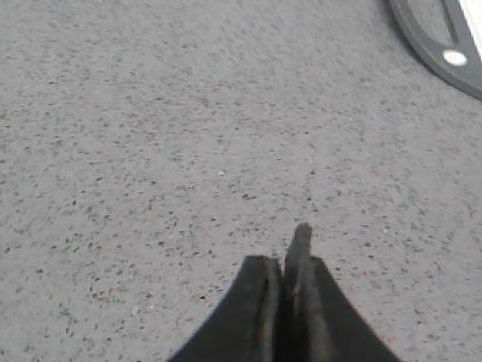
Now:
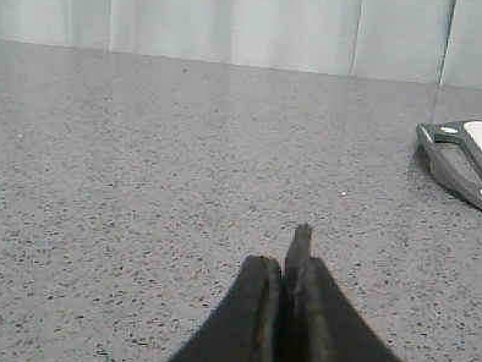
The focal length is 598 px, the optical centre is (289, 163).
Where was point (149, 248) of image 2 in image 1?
[101, 173]
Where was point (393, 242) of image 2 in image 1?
[349, 137]
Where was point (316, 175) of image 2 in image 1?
[272, 43]
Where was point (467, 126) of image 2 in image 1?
out of view
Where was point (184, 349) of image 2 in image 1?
on the gripper
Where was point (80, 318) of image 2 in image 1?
[39, 273]
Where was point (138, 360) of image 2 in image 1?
[100, 318]
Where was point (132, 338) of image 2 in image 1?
[92, 292]
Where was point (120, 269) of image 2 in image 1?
[73, 205]
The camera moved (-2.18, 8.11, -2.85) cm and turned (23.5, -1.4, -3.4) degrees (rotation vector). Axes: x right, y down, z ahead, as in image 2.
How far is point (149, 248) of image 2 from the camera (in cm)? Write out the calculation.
Match in image 1: (101, 173)
Lens distortion: small
Without the rotation = (101, 173) rotated by (-23.5, 1.4, 3.4) degrees = (92, 421)
Shift in y = 421 - 248 = 173 px
Pixels from centre = 421 - 163 = 258 px
Depth = (focal length · move down - pixels from centre · move ahead) / shift = (598 · 8.11 - 258 · (-2.85)) / 173 = (4849.78 - (-735.3)) / 173 = 5585.08 / 173 = 32.3 cm
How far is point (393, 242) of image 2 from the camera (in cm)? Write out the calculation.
Match in image 1: (349, 137)
Lens distortion: small
Without the rotation = (349, 137) rotated by (-23.5, 1.4, 3.4) degrees = (363, 397)
Shift in y = 397 - 242 = 155 px
Pixels from centre = 397 - 163 = 234 px
Depth = (focal length · move down - pixels from centre · move ahead) / shift = (598 · 8.11 - 234 · (-2.85)) / 155 = (4849.78 - (-666.9)) / 155 = 5516.68 / 155 = 35.6 cm
